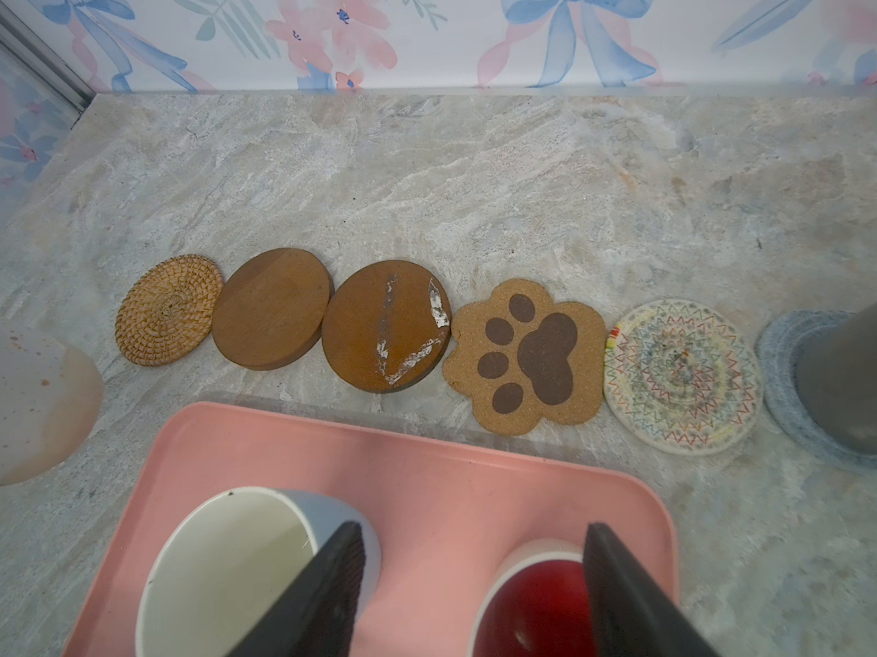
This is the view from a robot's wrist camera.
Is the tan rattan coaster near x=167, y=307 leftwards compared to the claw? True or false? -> True.
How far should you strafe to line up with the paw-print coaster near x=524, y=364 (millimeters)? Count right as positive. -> 35
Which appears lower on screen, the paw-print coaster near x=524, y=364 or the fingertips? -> The fingertips.
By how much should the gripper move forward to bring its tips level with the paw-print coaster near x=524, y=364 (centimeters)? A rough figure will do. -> 19
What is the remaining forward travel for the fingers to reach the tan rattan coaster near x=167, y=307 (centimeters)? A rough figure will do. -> 26
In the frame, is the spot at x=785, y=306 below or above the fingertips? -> Above.
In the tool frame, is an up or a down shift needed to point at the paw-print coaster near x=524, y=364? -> down
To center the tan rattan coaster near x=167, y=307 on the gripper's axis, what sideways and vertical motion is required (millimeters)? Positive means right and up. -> -297, -51
